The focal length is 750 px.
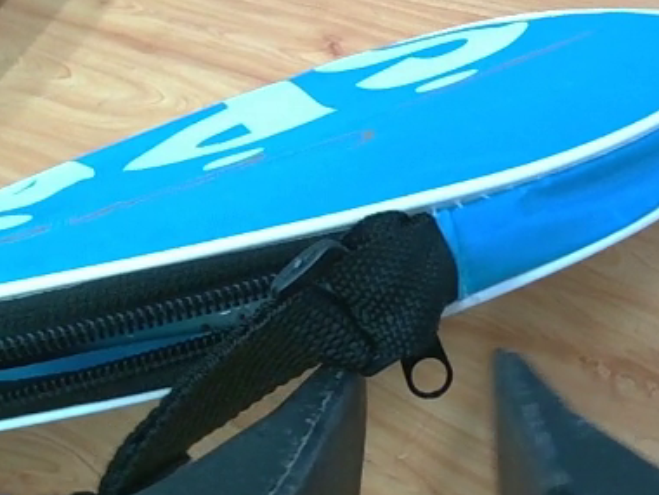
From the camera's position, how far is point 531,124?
17.4 cm

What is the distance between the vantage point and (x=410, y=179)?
16.0cm

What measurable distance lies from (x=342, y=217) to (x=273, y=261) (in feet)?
0.052

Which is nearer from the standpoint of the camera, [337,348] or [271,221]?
[337,348]

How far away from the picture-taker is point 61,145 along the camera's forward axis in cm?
39.7

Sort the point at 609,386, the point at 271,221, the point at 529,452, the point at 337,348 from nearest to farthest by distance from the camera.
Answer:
the point at 529,452 < the point at 337,348 < the point at 271,221 < the point at 609,386

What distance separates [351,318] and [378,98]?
134 millimetres

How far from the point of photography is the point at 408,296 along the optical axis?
0.136 metres

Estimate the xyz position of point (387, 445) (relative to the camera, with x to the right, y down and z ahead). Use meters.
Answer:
(0.022, 0.073, 0.270)

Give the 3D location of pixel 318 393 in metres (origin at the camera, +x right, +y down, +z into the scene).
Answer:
(-0.001, 0.023, 0.119)

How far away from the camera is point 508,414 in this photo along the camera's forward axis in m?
0.109

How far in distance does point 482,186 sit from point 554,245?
0.021 m

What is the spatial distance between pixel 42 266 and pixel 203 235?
0.109 ft

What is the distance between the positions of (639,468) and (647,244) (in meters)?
0.218

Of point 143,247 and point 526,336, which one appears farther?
point 526,336

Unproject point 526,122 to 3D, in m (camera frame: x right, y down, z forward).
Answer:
(0.048, -0.030, 0.177)

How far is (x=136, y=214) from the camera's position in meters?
0.184

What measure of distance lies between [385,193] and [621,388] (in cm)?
15.0

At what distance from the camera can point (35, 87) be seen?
42.5cm

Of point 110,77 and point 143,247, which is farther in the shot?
point 110,77

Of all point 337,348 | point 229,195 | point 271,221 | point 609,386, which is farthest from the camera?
point 609,386

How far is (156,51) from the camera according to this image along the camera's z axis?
41.4 cm

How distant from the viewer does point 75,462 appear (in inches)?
11.97
